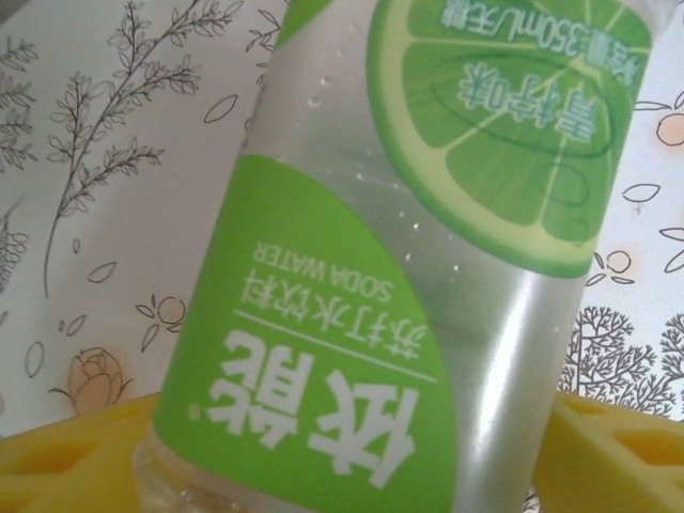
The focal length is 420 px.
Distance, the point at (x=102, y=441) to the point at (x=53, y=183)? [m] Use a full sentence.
Going straight from the point at (x=102, y=441) to the point at (x=53, y=183) covers 0.085 m.
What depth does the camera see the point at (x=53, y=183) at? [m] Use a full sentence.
The z-distance from the camera to the point at (x=53, y=183) is 0.120 m.
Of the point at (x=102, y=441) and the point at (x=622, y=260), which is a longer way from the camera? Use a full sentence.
Of the point at (x=102, y=441) and the point at (x=622, y=260), the one sitting further away is the point at (x=622, y=260).
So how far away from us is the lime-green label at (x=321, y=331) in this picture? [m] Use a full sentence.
The range from the camera to the lime-green label at (x=321, y=331) is 0.051 m.
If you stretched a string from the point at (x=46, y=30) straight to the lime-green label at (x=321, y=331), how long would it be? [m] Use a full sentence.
The segment joining the point at (x=46, y=30) and the lime-green label at (x=321, y=331) has a length of 0.137 m.
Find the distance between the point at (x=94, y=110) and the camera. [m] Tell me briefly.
The point at (x=94, y=110) sits 0.120 m from the camera.
